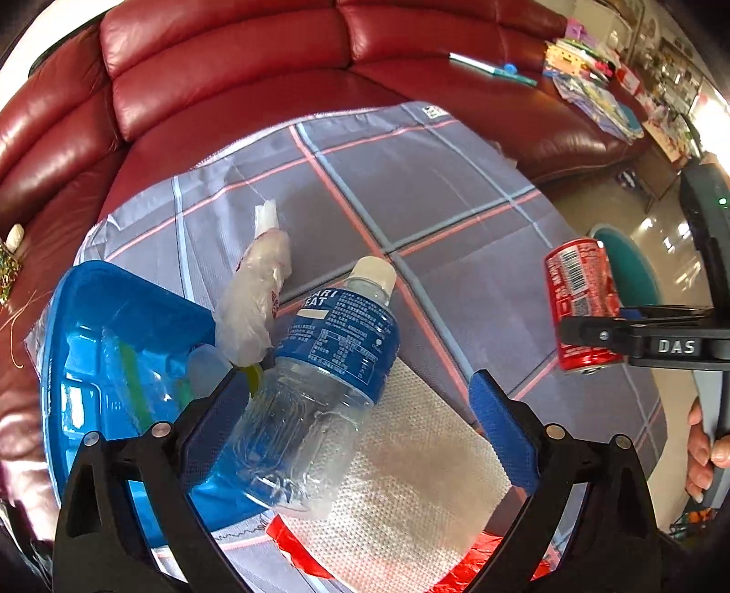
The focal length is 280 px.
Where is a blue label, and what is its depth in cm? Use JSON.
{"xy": [339, 335], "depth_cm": 13.5}
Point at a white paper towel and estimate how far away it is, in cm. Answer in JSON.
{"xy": [411, 479], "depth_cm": 14.2}
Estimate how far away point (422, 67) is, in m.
0.62
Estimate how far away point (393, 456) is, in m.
0.15
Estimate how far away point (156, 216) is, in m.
0.26
